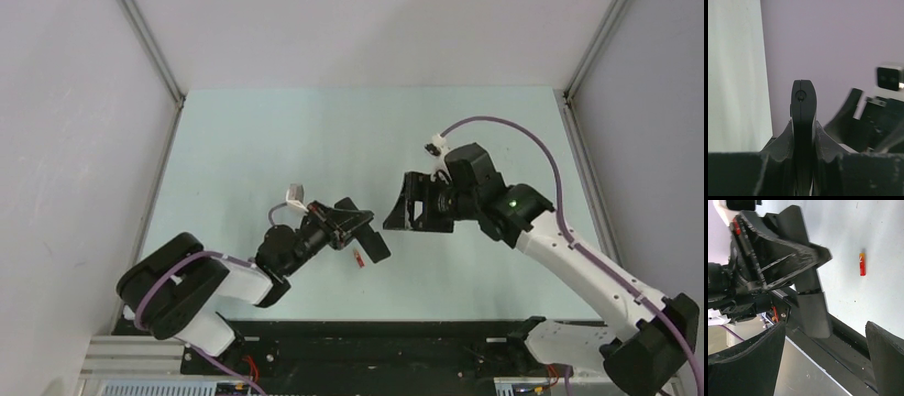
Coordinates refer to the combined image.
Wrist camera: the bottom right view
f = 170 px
Tell me how much farther the gripper must advance to line up with the black rail at <850, 342>. In centimeters, please.
Answer: 10.0 cm
Should the jaws be shifted right to match up with the black rail at <850, 342>? Answer yes or no.
Answer: Yes
can u tell if the tiny red-orange cylindrical battery at <862, 264> is left or right of gripper
Answer: Right
What's the z-distance of the tiny red-orange cylindrical battery at <862, 264> from the camera in centimeters?
Answer: 32.4 cm
